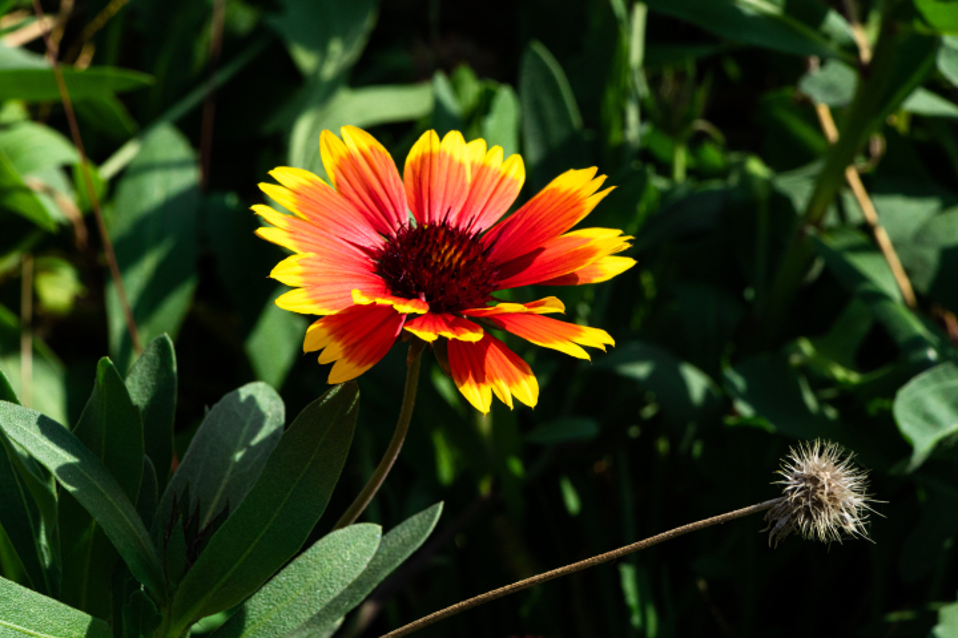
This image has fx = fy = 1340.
Give the true size of the red and yellow flower at (437, 257) along its longest axis.
A: 6.1 cm
B: 4.0 cm
A
What does the lance-shaped leaf at (125, 467) measure across?
1.2 cm
Could you tell me the width of the thin dry stalk at (868, 212)?
0.3 cm
What's the end-to-end length of the flower disc florets at (438, 266)?
A: 3.8 cm
B: 2.1 cm
B
